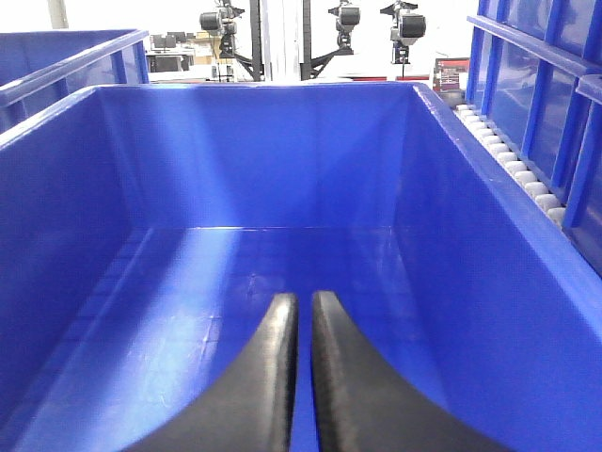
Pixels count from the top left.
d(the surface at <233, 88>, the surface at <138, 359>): 269 millimetres
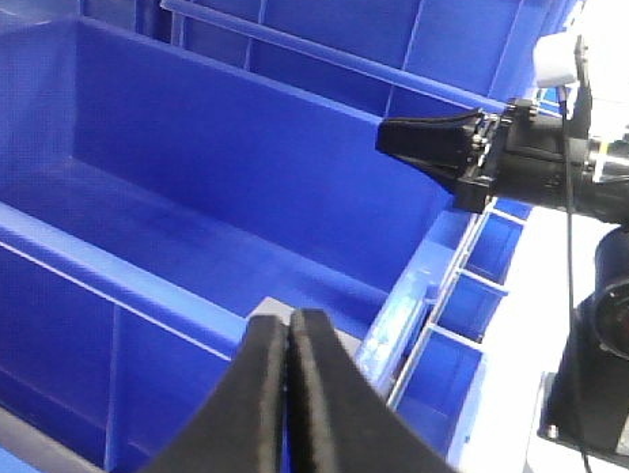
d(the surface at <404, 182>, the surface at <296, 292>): 146 millimetres
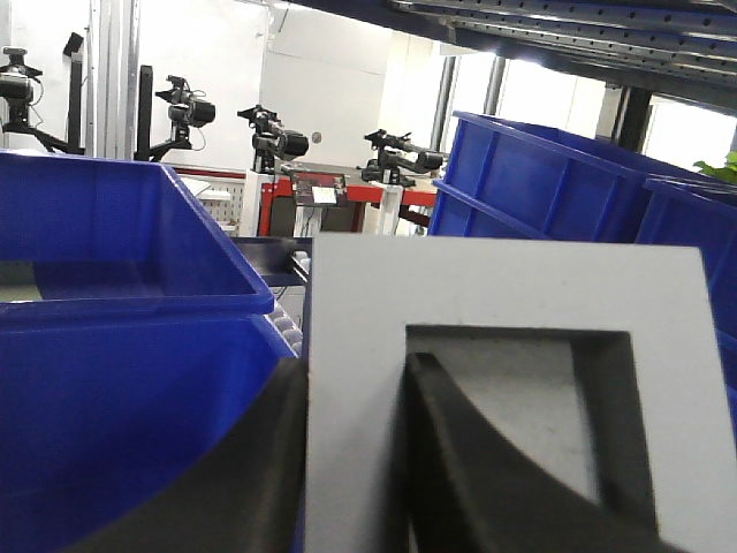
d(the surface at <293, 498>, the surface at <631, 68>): 1263 millimetres
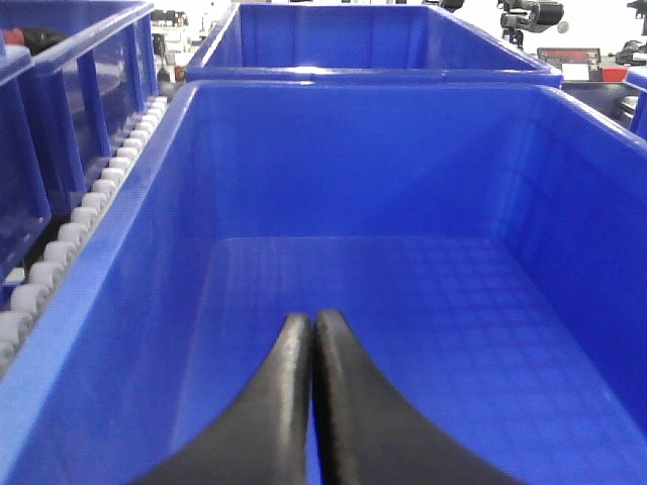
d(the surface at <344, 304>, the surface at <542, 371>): 159 millimetres
